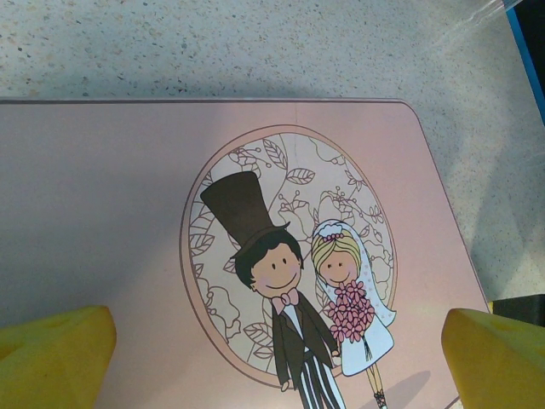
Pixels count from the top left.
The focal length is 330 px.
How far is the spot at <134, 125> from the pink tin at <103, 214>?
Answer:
3.6 centimeters
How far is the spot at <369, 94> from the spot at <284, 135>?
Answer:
22.4 centimeters
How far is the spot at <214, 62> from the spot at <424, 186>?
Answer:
18.0 centimeters
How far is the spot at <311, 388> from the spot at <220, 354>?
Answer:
4.3 centimeters
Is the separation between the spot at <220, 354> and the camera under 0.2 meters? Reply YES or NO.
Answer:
YES
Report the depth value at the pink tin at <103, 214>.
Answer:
11.2 centimeters
